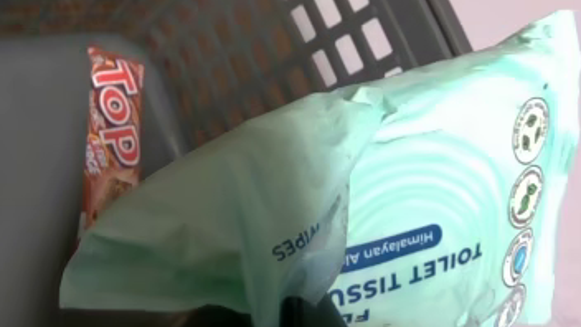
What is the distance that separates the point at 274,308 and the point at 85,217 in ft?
1.10

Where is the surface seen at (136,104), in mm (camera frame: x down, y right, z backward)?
(-48, -127, -430)

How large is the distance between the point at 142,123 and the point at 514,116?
375 millimetres

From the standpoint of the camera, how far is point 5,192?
0.35 meters

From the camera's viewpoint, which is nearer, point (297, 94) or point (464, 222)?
point (464, 222)

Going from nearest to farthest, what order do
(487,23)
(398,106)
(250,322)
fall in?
(250,322)
(398,106)
(487,23)

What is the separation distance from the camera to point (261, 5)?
14.92 inches

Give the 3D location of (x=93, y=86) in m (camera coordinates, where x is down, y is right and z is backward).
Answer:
(-0.061, -0.157, -0.413)

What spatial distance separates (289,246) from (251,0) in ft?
1.08

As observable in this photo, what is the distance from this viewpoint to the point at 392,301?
11.1 centimetres

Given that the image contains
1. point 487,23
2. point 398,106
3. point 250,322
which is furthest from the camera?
point 487,23

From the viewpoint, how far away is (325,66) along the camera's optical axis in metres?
0.37

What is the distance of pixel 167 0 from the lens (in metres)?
0.41

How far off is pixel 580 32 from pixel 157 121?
410 millimetres

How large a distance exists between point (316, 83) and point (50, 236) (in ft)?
0.69

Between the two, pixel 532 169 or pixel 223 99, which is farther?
pixel 223 99

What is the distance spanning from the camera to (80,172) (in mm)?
394

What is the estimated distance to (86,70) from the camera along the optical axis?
41.9 centimetres

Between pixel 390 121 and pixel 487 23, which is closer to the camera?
pixel 390 121

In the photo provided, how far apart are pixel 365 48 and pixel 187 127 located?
187 millimetres

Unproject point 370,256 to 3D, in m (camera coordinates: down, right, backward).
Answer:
(0.017, 0.015, -0.105)

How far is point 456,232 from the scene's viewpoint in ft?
0.38

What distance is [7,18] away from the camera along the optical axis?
0.35m
